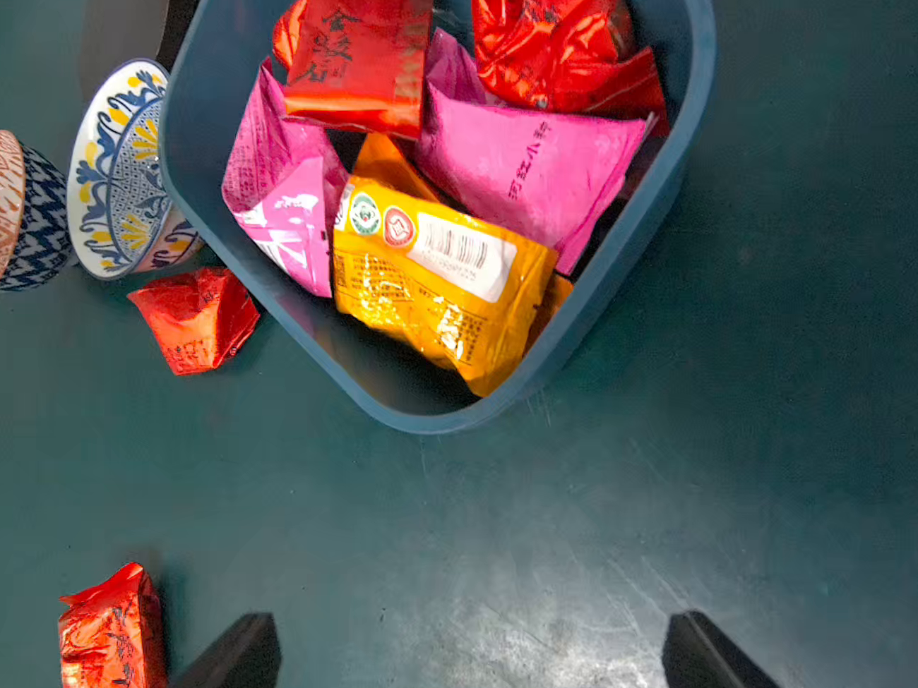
(1) One statement says the blue-and-yellow patterned bowl seen at (x=129, y=230) is right of the image centre; another says it is left. Which should be rejected, the second or the first?
Solution: the first
(2) Suppose a sheet of paper hides the photo's left half. Would most of the pink sachet seen at (x=294, y=224) be hidden?
Solution: yes
